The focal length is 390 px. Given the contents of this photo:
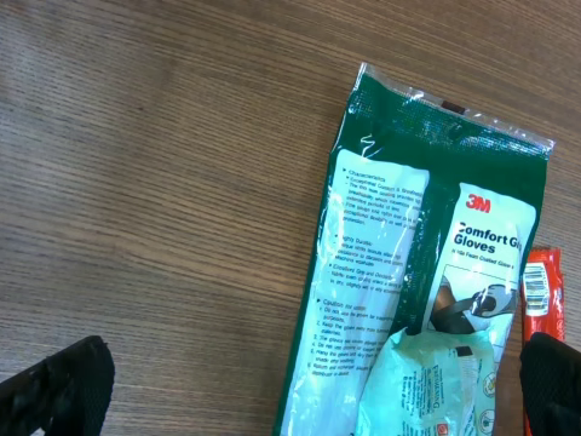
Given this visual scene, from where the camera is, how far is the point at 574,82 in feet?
0.790

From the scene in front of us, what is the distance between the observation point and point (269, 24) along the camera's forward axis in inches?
8.03

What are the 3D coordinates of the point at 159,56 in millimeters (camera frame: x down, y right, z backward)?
(-78, -63, -194)

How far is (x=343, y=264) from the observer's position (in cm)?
19.5

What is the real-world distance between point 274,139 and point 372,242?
7.3cm

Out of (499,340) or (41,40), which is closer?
(41,40)

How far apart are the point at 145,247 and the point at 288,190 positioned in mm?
75

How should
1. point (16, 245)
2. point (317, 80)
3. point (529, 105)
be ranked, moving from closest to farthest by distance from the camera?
1. point (16, 245)
2. point (317, 80)
3. point (529, 105)

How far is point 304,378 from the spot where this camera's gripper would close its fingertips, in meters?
0.106

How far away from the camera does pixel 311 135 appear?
209mm

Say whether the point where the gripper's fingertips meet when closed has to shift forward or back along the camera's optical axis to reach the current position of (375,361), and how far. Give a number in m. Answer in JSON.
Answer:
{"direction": "forward", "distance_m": 0.096}

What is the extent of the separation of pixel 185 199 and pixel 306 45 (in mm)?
102

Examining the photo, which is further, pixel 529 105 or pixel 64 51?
pixel 529 105

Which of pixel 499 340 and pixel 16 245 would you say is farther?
pixel 499 340

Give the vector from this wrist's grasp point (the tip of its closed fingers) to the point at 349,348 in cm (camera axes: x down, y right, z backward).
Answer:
(3.2, 2.4, -10.2)

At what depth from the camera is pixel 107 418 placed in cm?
8.9

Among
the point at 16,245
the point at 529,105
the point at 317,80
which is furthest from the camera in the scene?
the point at 529,105

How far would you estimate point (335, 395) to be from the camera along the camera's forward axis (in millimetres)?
195

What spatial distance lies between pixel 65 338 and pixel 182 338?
51mm

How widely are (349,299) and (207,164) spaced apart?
0.098 metres

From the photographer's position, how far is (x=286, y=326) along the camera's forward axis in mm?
207

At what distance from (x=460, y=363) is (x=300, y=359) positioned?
77mm

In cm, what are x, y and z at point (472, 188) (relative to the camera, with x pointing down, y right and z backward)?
(-1.6, 10.1, -21.0)

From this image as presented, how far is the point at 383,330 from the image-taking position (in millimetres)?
203

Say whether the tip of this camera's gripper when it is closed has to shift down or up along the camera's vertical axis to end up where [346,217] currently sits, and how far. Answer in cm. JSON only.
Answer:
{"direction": "up", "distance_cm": 3.4}

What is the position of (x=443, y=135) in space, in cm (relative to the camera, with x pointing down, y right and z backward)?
(-4.5, 8.3, -20.6)

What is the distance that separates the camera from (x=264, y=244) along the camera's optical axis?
0.670 ft
